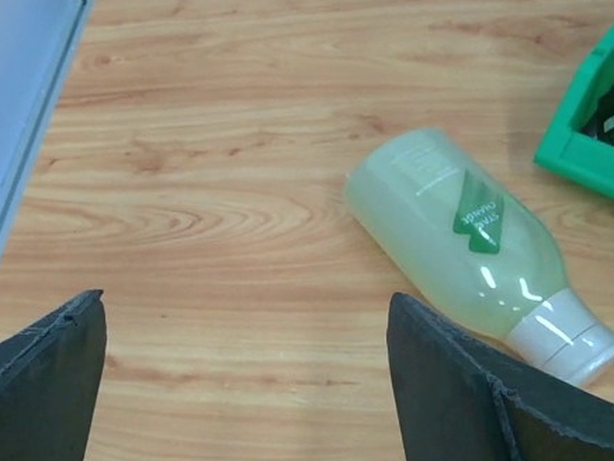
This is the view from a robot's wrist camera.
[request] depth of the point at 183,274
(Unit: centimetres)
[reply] Depth: 43.4 cm.
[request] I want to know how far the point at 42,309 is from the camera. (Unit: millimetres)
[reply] It's about 429 mm away.
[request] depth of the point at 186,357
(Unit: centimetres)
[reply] Close to 40.0 cm.
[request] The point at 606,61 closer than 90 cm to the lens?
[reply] yes
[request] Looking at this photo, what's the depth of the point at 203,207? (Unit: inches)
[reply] Its depth is about 18.3 in.
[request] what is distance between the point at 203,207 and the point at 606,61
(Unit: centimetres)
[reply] Just about 29.2 cm.
